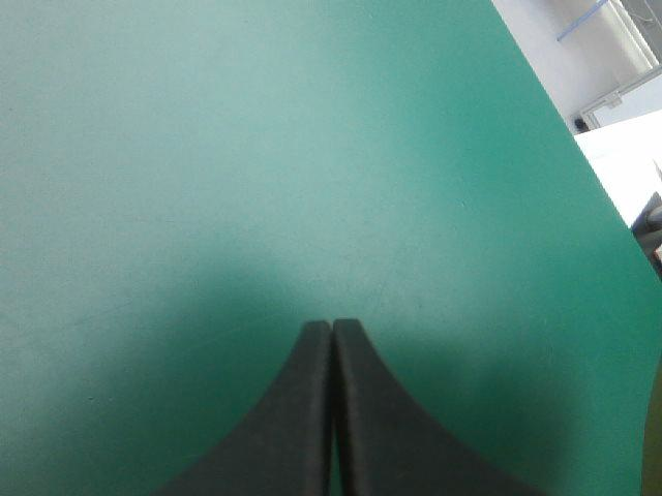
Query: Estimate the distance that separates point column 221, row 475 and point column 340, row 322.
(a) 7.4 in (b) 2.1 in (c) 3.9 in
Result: (b) 2.1 in
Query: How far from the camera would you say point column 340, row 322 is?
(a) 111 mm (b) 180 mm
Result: (a) 111 mm
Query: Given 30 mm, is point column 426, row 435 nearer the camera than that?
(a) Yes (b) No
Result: (b) No
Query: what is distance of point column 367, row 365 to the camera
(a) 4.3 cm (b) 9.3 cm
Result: (b) 9.3 cm
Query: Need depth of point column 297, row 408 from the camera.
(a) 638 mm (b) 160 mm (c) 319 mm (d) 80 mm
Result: (d) 80 mm
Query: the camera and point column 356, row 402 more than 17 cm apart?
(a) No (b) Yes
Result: (a) No
